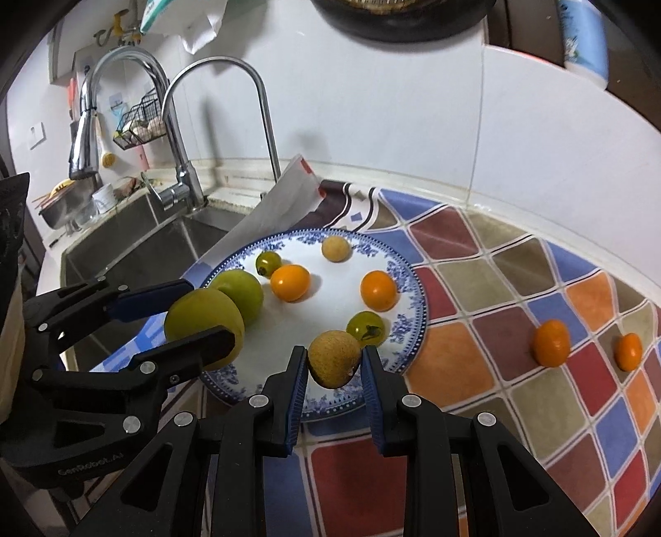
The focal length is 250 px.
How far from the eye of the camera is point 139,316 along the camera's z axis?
4.86 inches

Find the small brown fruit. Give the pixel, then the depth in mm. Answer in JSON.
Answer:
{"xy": [334, 357], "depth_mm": 113}

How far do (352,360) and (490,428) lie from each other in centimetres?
7.0

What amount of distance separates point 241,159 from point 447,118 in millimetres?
394

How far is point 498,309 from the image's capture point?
21.1 centimetres

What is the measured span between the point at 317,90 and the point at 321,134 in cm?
6.9

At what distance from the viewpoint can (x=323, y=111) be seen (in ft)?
0.98

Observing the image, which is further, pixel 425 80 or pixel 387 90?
pixel 387 90

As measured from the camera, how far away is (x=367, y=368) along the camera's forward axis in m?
0.10

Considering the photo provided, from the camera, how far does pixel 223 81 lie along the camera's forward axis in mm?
331

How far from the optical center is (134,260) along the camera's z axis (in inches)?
14.74

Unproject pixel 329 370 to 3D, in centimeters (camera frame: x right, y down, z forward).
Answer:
(-0.2, 4.0, 11.3)

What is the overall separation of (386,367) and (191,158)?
0.68 m

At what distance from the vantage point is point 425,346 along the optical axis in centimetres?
19.3

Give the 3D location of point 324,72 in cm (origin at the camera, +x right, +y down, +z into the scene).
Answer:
(-1.2, -28.2, 25.4)

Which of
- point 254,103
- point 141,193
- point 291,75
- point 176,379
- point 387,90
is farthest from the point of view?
point 141,193

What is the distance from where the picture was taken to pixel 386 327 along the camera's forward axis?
201 millimetres

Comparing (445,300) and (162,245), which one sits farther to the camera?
(162,245)
